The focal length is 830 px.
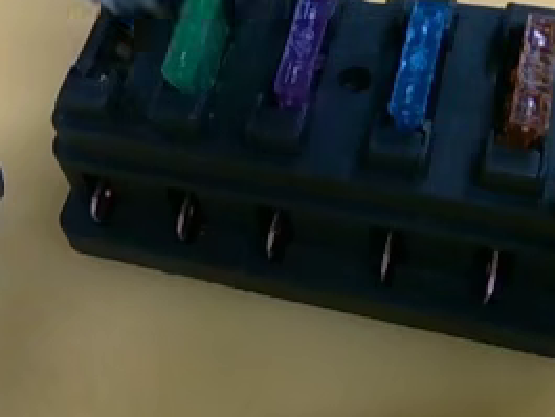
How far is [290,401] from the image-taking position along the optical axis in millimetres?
131

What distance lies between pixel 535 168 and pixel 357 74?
0.098 ft

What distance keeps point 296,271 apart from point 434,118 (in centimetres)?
3.2

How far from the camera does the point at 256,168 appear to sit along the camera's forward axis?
12.0cm

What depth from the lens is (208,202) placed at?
0.430 feet

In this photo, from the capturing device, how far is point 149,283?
0.140m

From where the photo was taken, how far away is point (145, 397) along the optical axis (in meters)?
0.130

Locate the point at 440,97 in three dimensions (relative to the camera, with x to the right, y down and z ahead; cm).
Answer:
(2.4, -1.6, 12.4)

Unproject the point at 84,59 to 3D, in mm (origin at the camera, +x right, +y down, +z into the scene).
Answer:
(-30, -23, 127)

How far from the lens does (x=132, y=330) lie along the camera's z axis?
13.6 cm

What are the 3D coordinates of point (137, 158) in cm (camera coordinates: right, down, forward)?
(-2.2, -0.8, 12.5)

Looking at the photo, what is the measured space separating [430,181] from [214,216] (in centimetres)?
3.6

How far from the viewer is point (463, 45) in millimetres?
127

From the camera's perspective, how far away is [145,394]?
0.428ft

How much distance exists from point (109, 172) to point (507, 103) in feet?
0.198

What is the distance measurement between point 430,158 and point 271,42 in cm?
3.1

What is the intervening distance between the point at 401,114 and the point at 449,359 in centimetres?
4.0

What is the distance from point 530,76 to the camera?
0.118 meters
